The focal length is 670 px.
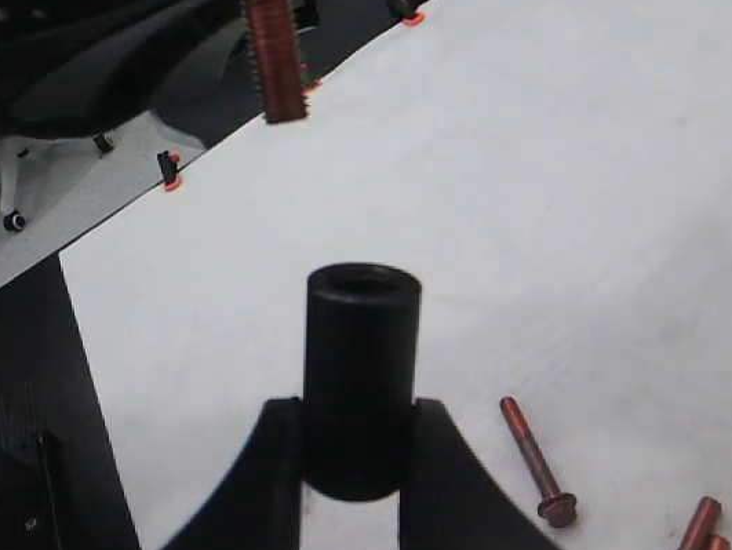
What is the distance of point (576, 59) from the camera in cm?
53.5

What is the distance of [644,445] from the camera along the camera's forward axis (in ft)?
1.153

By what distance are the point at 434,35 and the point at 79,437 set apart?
456 millimetres

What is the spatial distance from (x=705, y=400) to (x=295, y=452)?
1.040ft

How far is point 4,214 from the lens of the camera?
208.3 centimetres

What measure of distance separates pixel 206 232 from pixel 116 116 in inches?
17.66

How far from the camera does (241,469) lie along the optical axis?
0.297ft

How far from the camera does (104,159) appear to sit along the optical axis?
6.909ft

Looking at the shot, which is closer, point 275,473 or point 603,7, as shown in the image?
point 275,473

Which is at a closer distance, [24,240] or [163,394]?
[163,394]

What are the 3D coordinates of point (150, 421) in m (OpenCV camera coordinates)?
(-0.151, 0.102, 0.480)

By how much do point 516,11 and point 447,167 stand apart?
0.615 ft

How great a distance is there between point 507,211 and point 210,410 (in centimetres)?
24.6

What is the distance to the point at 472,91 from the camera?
55.9 cm

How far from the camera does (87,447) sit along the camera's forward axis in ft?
1.604

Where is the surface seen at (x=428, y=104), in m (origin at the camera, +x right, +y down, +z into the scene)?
(0.053, -0.146, 0.572)

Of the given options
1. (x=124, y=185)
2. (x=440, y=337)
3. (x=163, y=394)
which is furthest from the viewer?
(x=124, y=185)

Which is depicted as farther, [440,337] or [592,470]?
[440,337]

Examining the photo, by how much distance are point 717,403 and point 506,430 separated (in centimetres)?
10.6

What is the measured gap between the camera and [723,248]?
397 millimetres

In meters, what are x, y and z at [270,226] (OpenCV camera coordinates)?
(-0.078, -0.040, 0.554)

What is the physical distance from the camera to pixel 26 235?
6.637ft

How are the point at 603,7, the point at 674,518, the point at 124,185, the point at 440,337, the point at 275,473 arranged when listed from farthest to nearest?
the point at 124,185
the point at 603,7
the point at 440,337
the point at 674,518
the point at 275,473
